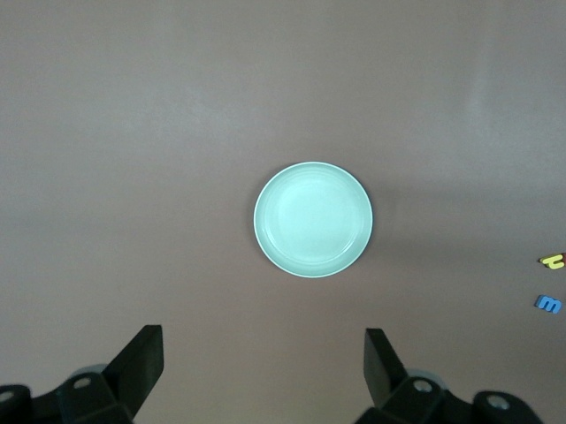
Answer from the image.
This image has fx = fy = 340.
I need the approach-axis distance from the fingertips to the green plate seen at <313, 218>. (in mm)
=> 438
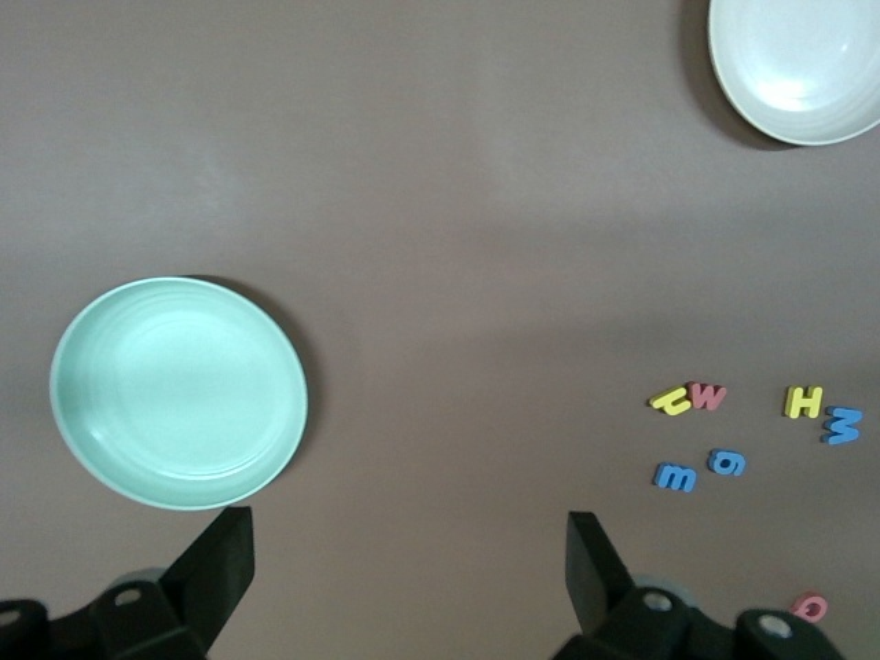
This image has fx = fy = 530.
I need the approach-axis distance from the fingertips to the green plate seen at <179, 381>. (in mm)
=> 284
